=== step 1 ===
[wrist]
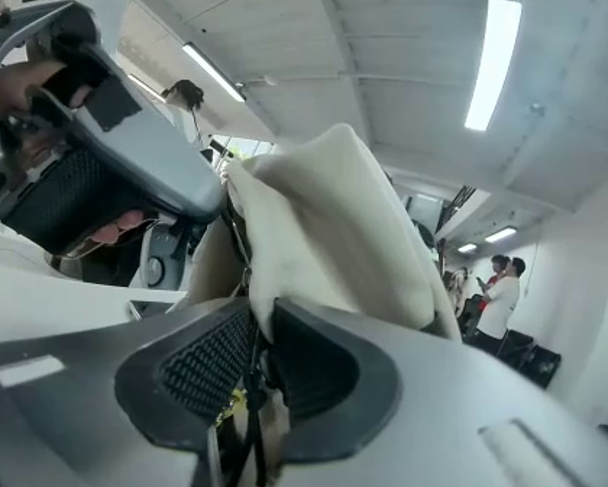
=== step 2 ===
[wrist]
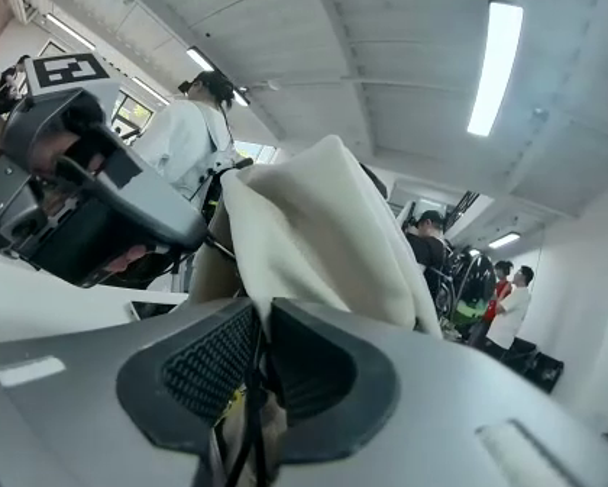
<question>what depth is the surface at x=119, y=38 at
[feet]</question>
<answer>6</answer>
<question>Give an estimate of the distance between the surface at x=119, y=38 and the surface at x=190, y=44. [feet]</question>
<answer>7</answer>
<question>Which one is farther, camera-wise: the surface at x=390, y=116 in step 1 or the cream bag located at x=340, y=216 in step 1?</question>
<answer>surface at x=390, y=116 in step 1</answer>
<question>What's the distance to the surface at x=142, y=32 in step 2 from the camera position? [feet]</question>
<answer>6</answer>
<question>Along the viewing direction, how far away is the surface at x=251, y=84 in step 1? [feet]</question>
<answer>9</answer>
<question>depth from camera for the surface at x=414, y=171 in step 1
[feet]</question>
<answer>10</answer>
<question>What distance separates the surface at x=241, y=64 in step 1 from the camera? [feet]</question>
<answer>7</answer>
